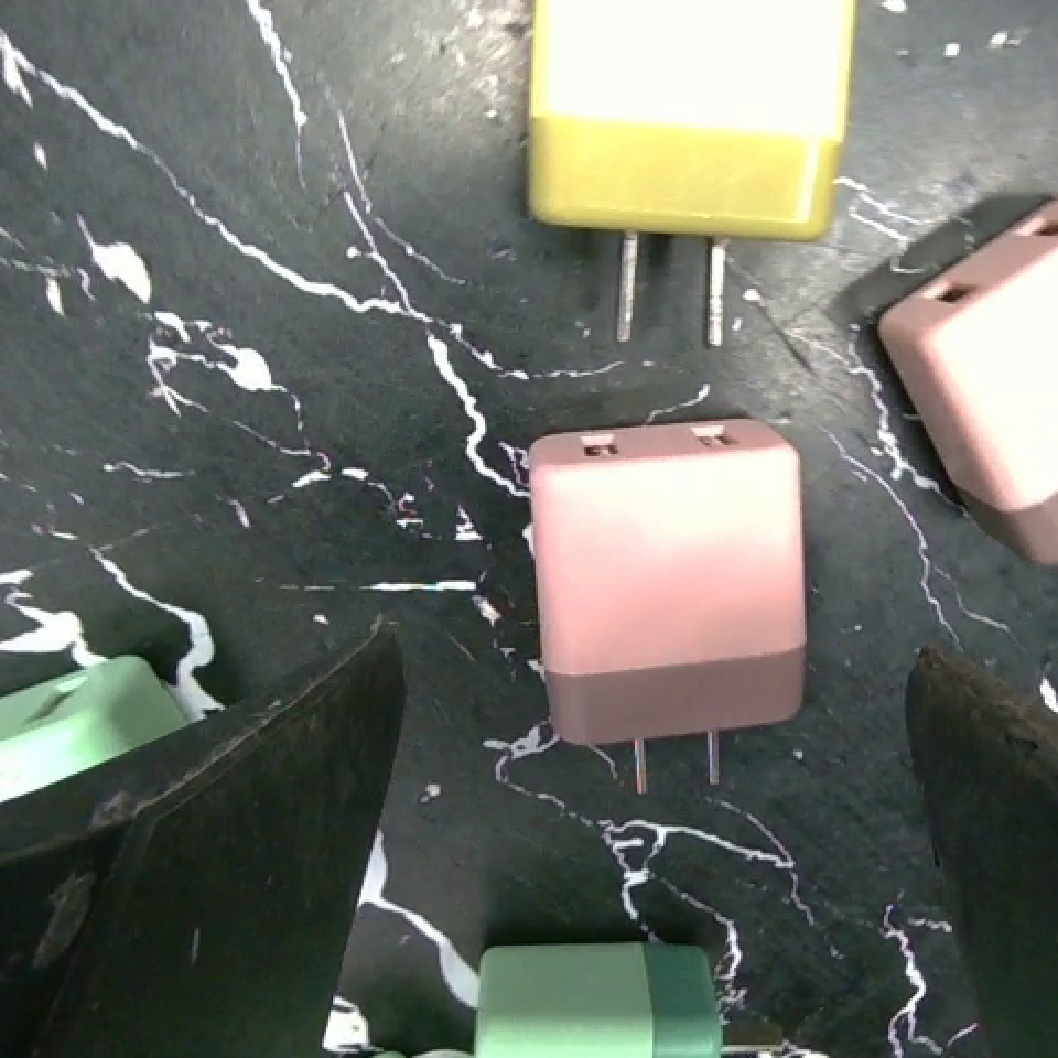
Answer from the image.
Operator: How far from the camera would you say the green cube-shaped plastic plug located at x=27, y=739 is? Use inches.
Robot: 5.4 inches, roughly.
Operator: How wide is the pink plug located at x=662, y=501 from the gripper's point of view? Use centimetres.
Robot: I'd say 4.0 centimetres.
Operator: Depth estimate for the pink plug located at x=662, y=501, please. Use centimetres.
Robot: It's about 13.9 centimetres away.
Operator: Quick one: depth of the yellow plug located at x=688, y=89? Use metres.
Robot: 0.119 metres.
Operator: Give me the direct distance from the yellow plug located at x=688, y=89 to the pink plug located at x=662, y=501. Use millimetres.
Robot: Somewhere around 55 millimetres.
